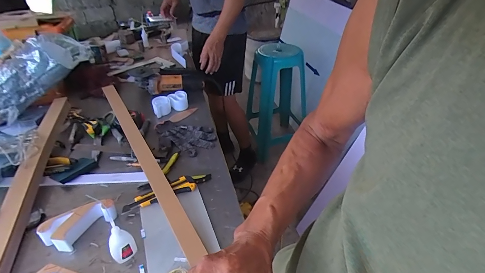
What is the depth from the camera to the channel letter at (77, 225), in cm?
58.6
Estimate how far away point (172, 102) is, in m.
0.975
